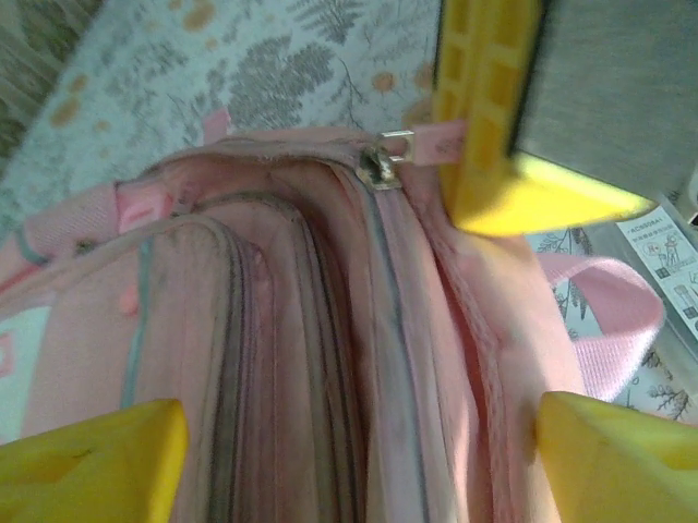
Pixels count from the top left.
Input: Is the camera more than 58 mm away from the point at column 485, row 278? True or false?
Output: True.
Input: Camera-wise, the point at column 1, row 177 or the point at column 307, row 117, which is closer?
Output: The point at column 307, row 117.
Input: Straight-line distance, the point at column 611, row 69 to the point at column 422, row 240 (mm)?
Output: 54 mm.
Input: Report the depth value at the point at column 422, row 240. (in mm)
Output: 109 mm.
Input: Report the depth value at the point at column 611, row 69. (in mm)
Output: 68 mm.
Input: Now find how far the point at column 485, row 17 is from the point at column 1, row 177. (in mm)
Output: 549 mm.
Input: Could you tell me how far apart the point at column 538, row 174 and the point at column 485, row 278 really are (mm)?
Output: 35 mm.
Input: I'm checking: the point at column 485, row 17 further than 200 mm from the camera? True or false?
Output: False.
